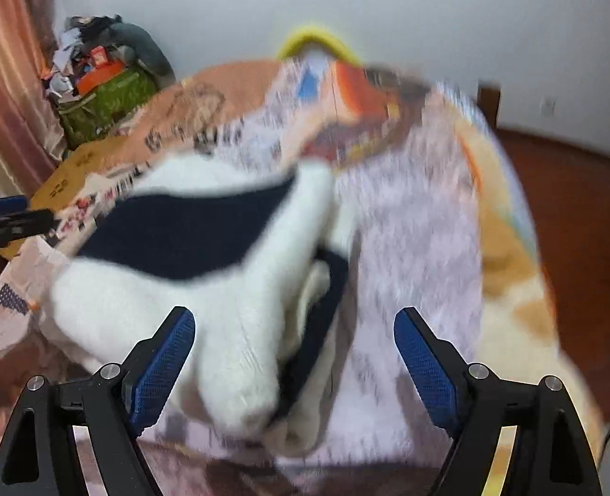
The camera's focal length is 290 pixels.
closer to camera (the spot at pixel (x=354, y=385) vs the spot at pixel (x=483, y=174)): the spot at pixel (x=354, y=385)
the spot at pixel (x=404, y=35) depth estimate: 101.4 cm
camera distance the spot at pixel (x=86, y=39) minus the spot at pixel (x=328, y=201): 75.2 cm
